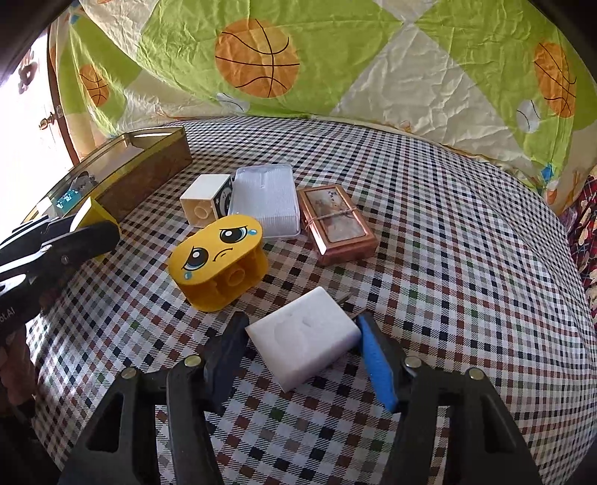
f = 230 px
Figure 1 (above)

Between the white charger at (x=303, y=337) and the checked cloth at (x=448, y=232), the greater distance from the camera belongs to the checked cloth.
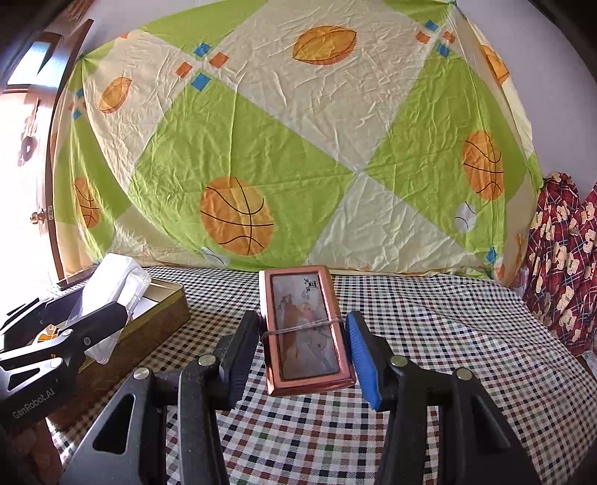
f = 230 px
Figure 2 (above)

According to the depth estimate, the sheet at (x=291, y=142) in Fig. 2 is 15.2 inches from the camera.
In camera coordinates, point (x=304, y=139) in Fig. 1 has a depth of 11.8 inches.
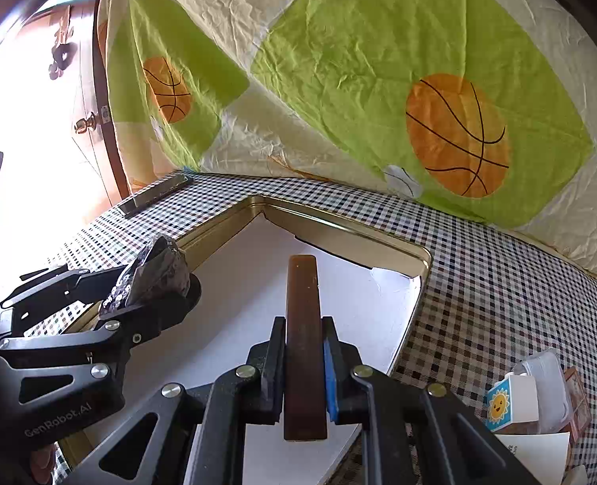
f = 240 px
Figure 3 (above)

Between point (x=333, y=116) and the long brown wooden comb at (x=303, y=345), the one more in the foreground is the long brown wooden comb at (x=303, y=345).
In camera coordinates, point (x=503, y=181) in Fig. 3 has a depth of 9.1 inches.
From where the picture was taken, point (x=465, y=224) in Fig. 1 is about 7.5 inches away.
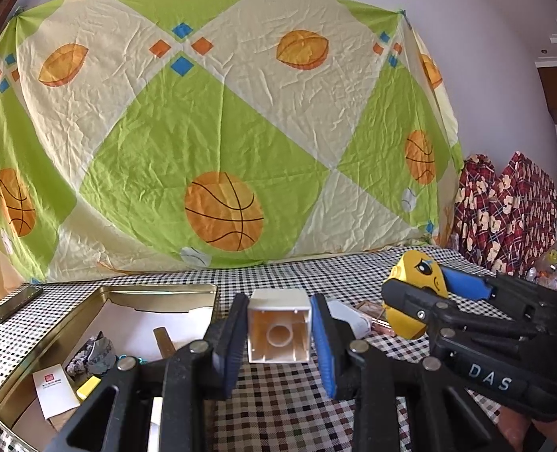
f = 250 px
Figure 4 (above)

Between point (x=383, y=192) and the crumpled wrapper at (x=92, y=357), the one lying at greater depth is point (x=383, y=192).
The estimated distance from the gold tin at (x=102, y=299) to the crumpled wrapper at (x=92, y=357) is 6.2 inches.
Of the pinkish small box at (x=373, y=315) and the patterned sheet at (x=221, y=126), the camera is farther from the patterned sheet.
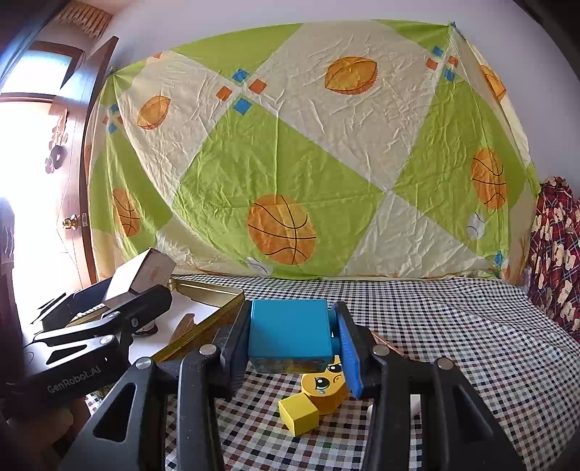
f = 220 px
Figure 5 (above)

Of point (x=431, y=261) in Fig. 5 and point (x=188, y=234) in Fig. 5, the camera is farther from point (x=188, y=234) in Fig. 5.
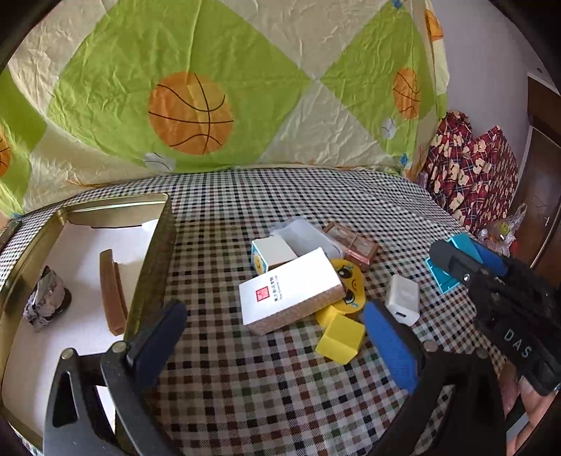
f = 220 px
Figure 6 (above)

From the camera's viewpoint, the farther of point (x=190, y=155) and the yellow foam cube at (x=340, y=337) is point (x=190, y=155).
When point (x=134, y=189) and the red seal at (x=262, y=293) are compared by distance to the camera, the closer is the red seal at (x=262, y=293).
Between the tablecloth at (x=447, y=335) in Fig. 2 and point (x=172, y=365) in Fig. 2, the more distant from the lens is the tablecloth at (x=447, y=335) in Fig. 2.
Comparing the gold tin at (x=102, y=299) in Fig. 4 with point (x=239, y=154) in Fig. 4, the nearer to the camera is the gold tin at (x=102, y=299) in Fig. 4.
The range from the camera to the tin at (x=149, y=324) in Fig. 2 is 9.0 inches.
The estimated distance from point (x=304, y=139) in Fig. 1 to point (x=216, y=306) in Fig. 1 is 10.5 inches.
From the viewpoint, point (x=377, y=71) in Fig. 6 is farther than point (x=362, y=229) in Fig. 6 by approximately 1.9 inches.
